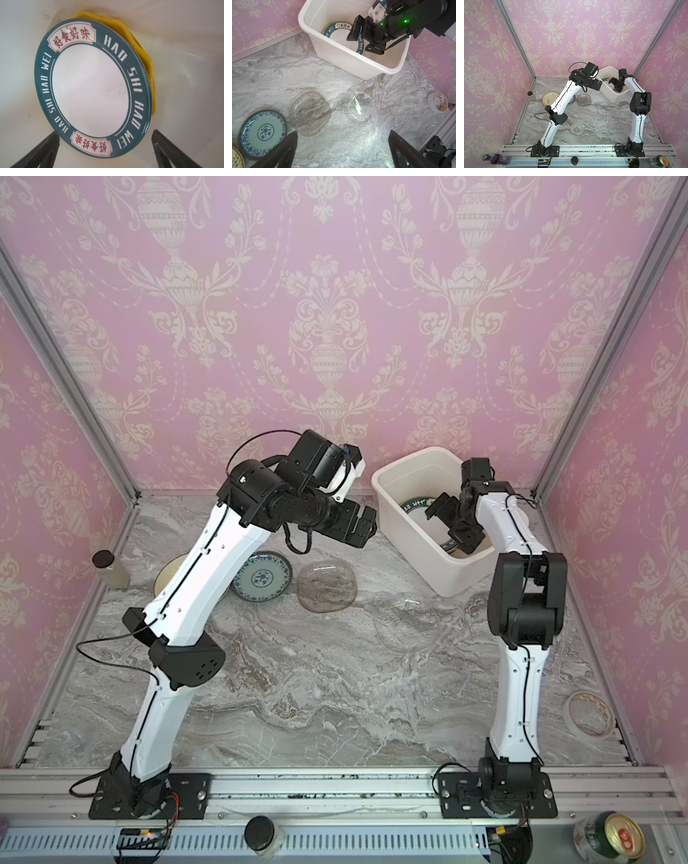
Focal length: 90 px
Is the point at [91, 59] less than 7 inches away from where the picture was taken? Return a boolean.
True
Measure the lettered plate at [90, 90] to the point at [91, 59], straight line. I need it in inches.
1.6 inches
Estimate, in the real 3D scene, the distance from the point at [197, 66] to the point at [177, 121]. I need it in inches.
2.9 inches
How far does the camera sit from the lettered plate at [90, 90]? I need it in inches.
5.4 inches
which is nearer, the point at [178, 119] or the point at [197, 66]
The point at [197, 66]
The point at [120, 111] closer than 9.3 inches to the lens? Return a boolean.
True
Depth of the point at [177, 121] from the viewer? I need it in inches.
5.6 inches
How far into the scene is the point at [162, 90], counting from the camera? I need it in inches.
5.5 inches
